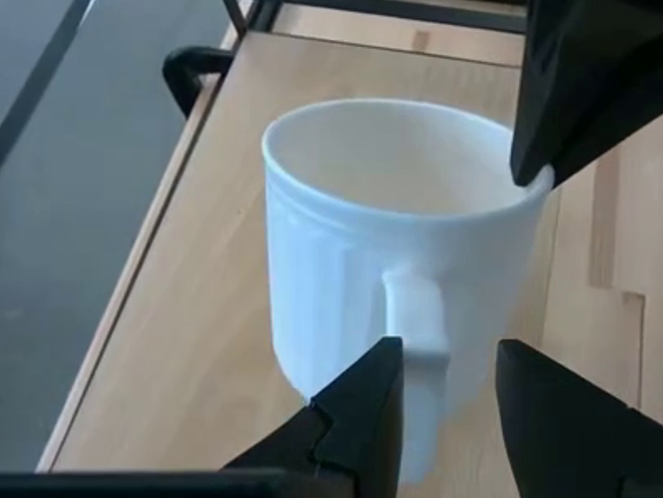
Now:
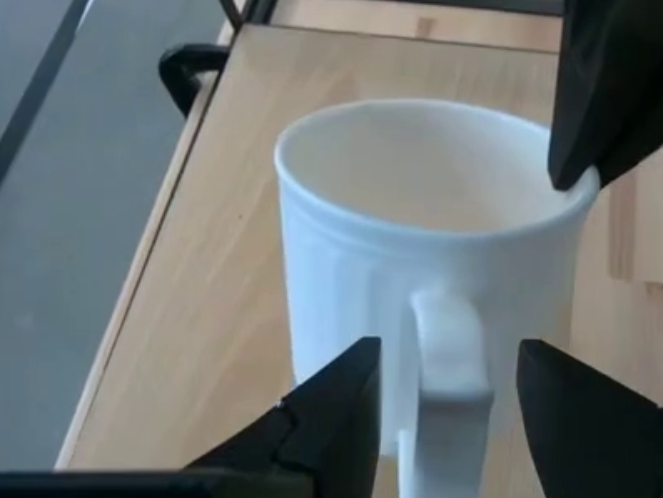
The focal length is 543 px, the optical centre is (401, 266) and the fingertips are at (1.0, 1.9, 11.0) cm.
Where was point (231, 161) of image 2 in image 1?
[230, 159]
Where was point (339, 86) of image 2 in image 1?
[336, 90]
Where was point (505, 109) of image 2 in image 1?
[479, 113]
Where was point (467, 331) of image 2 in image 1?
[430, 305]
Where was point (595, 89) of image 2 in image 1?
[549, 96]
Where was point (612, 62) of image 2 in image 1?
[563, 74]
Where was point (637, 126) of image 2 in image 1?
[586, 130]
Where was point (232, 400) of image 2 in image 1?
[221, 387]
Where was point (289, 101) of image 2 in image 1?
[288, 103]
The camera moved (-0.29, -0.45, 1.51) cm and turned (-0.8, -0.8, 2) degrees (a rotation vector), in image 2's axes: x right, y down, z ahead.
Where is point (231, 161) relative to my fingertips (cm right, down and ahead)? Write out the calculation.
Same point in image 1: (230, 159)
Lens distortion: small
Corrected for the turn = (230, 159) rotated by (0.8, 0.8, -2) degrees = (234, 157)
Shift in y = 157 - 161 = -4 px, too small to triangulate
Depth by eye ≈ 28.1 cm
Right of the camera = (x - centre x) · depth / focal length = (231 - 401) · 28.1 / 543 = -8.8 cm
Down from the camera = (y - centre y) · depth / focal length = (161 - 266) · 28.1 / 543 = -5.4 cm
From the fingertips = (right, down, depth) - fingertips = (-8.8, -5.4, 28.1) - (1.0, 1.9, 11.0) = (-9.8, -7.3, 17.1) cm
Would the fingertips close on that exact spot? no
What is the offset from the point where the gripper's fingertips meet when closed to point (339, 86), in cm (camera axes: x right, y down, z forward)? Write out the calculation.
Same point in image 1: (336, 90)
Lens distortion: small
Corrected for the turn = (336, 90) rotated by (0.8, 0.8, -2) degrees = (337, 84)
Shift in x = 337 - 339 = -2 px, too small to triangulate
Depth by eye ≈ 29.5 cm
Right of the camera = (x - centre x) · depth / focal length = (339 - 401) · 29.5 / 543 = -3.4 cm
Down from the camera = (y - centre y) · depth / focal length = (86 - 266) · 29.5 / 543 = -9.8 cm
From the fingertips = (right, down, depth) - fingertips = (-3.4, -9.8, 29.5) - (1.0, 1.9, 11.0) = (-4.4, -11.7, 18.5) cm
Would the fingertips close on that exact spot? no
